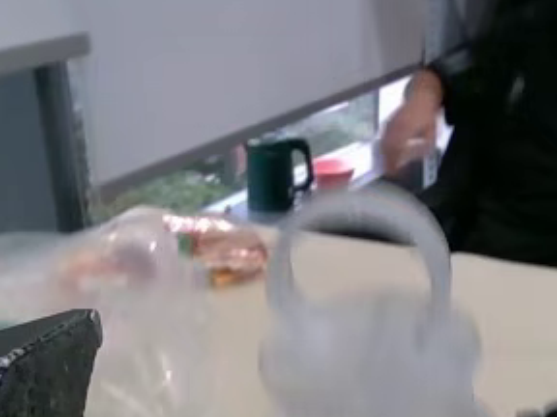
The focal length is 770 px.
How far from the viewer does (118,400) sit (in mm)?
475

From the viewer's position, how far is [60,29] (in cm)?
100.3

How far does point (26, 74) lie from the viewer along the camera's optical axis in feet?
3.457

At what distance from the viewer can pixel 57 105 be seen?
3.445 ft

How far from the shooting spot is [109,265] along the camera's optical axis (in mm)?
519

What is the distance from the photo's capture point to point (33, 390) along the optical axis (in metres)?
0.079

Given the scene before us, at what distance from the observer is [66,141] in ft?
3.486

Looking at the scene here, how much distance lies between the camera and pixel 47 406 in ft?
0.269

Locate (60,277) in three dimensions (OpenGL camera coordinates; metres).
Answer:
(-0.147, -0.046, -0.517)

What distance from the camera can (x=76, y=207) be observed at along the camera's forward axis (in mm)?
1085
